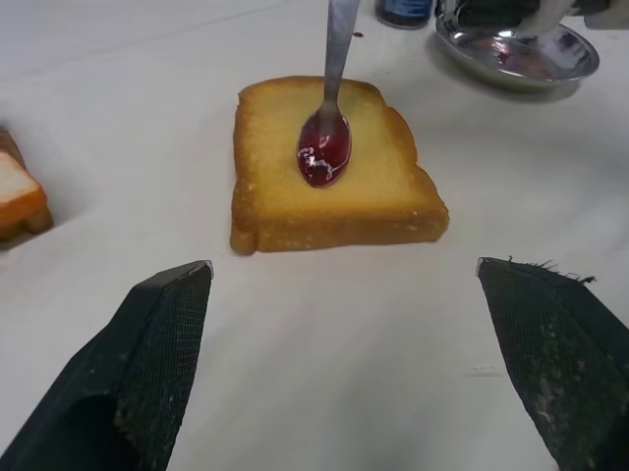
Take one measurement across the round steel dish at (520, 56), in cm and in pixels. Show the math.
Actual span ~ 12.1 cm
Endpoints: (451, 53), (599, 60)
Apparent span = sqrt((599 - 451)**2 + (60 - 53)**2) = 148 px
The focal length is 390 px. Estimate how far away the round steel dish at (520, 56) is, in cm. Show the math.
Distance = focal length * actual span / apparent span = 390 * 12.1 / 148 = 31.9 cm
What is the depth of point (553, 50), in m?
0.351
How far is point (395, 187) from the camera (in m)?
0.216
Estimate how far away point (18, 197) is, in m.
0.169
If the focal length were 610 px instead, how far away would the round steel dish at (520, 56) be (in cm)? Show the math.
Distance = focal length * actual span / apparent span = 610 * 12.1 / 148 = 49.9 cm
